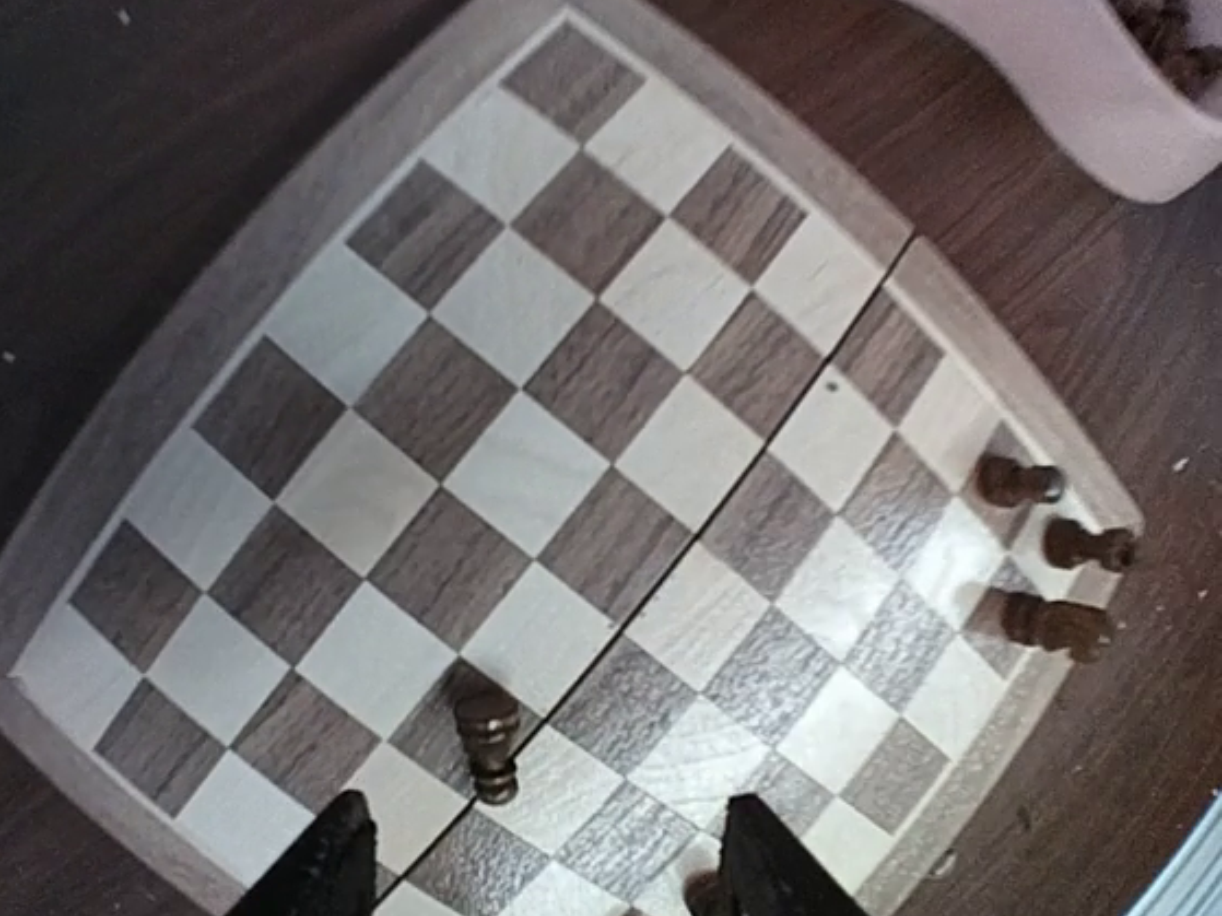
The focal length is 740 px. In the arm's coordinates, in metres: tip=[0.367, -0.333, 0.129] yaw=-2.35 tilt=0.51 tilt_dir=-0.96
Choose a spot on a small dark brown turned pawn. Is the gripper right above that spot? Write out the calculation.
Small dark brown turned pawn: at (486, 718)
Spot straight below the gripper: (514, 686)
Offset right in the picture ≈ -0.007 m
Offset up in the picture ≈ -0.008 m
Picture right, in the arm's axes = (cos(yaw), sin(yaw)) = (cos(-2.35), sin(-2.35)) = (-0.703, -0.711)
Picture up, in the arm's axes = (-sin(yaw), cos(yaw)) = (0.711, -0.703)
Move = offset right × picture right + offset up × picture up = -0.007 × (-0.703, -0.711) + (-0.008) × (0.711, -0.703) = (-0.001, 0.011) m
Goal = tip + move = (0.367, -0.333) + (-0.001, 0.011) = (0.366, -0.322) m
Length of the move = √((-0.001)² + 0.011²) = 0.011 m
Lined up (within 0.02 m)? 0.011 < 0.02, so yes
